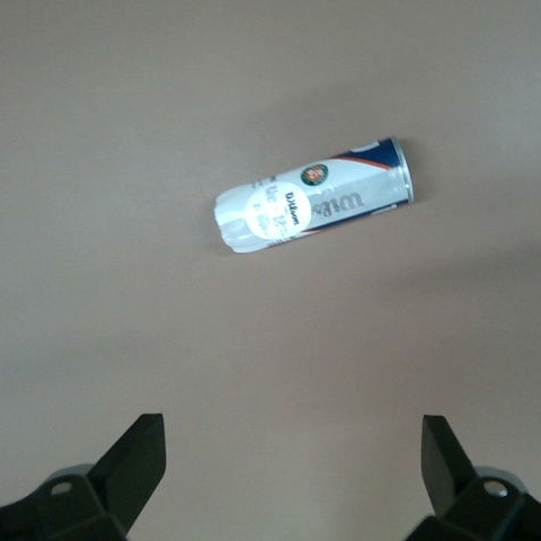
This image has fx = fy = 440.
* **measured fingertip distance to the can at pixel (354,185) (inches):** 12.9
